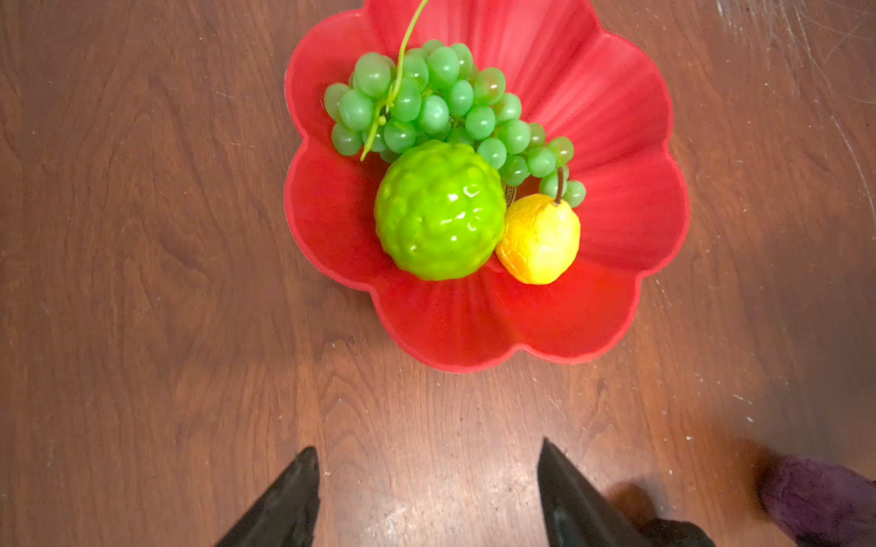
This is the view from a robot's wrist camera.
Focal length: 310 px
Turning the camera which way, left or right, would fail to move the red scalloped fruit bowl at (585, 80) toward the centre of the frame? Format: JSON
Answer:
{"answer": "left"}
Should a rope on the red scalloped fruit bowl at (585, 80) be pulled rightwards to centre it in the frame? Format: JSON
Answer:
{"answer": "no"}
